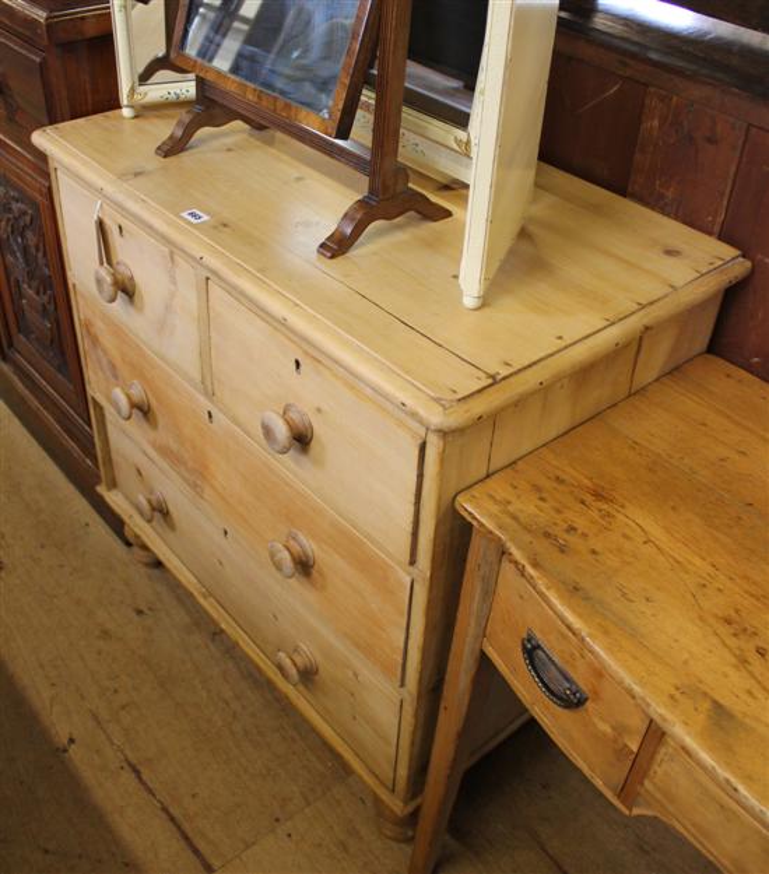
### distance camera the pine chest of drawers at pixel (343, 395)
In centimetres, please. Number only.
178

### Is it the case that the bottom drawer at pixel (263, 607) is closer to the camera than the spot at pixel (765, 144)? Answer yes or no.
no

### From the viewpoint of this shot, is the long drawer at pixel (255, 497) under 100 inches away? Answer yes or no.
yes

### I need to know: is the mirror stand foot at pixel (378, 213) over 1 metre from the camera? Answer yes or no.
yes

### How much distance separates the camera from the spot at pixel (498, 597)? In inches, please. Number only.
69

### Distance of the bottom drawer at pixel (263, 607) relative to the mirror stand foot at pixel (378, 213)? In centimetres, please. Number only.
65

